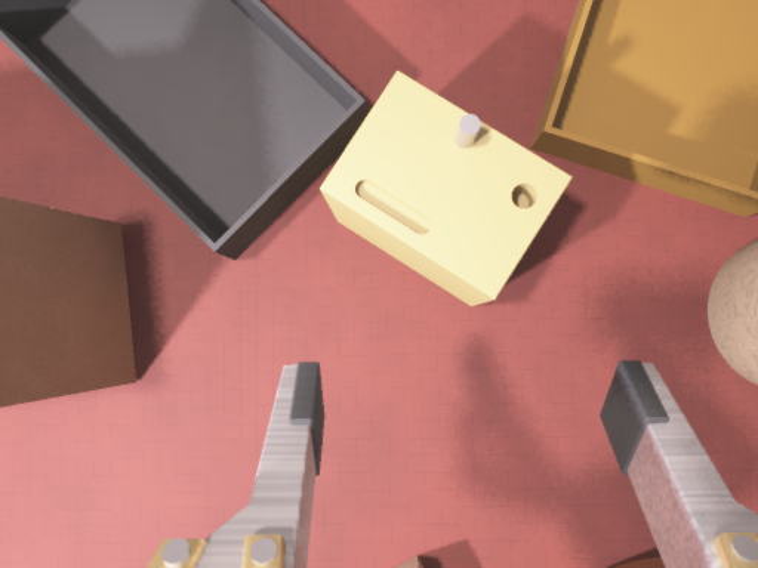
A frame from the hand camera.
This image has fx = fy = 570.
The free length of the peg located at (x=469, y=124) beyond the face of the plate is 1.8 cm.
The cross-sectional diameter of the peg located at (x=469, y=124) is 0.8 cm.
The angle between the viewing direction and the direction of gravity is 5°.
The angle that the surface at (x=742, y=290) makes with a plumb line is 5°.
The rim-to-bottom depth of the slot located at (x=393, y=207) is 0.4 cm.
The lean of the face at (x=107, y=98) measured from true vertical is 90°.
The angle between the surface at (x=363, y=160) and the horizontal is 0°.
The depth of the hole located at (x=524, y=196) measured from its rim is 1.5 cm.
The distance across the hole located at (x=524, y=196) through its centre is 1.1 cm.
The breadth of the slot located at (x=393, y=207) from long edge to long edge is 0.8 cm.
